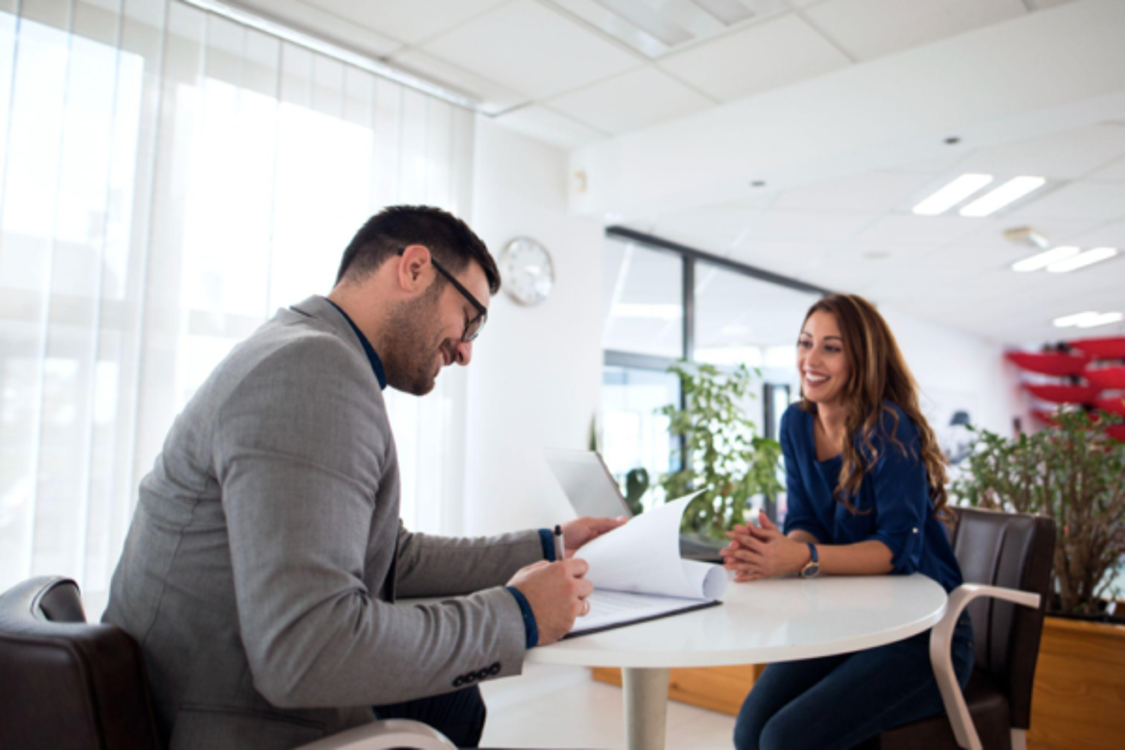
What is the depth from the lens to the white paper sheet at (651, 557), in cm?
134.4
